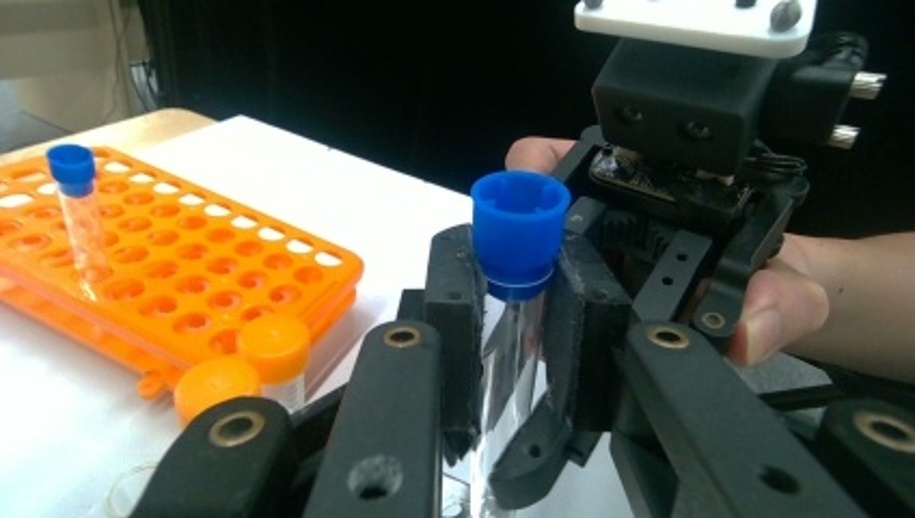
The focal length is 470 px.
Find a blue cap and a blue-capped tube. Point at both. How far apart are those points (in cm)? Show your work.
Blue cap: pixel (523, 199), depth: about 9.4 cm
Blue-capped tube: pixel (72, 160), depth: about 19.9 cm
Offset in the image plane: about 18.0 cm
Depth offset = 19.9 - 9.4 = 10.5 cm
Distance = sqrt(offset in the image plane^2 + depth offset^2) = sqrt(18.0^2 + 10.5^2) = 20.8 cm
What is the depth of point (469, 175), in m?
1.127
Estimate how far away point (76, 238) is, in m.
0.225
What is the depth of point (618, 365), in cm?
7.6
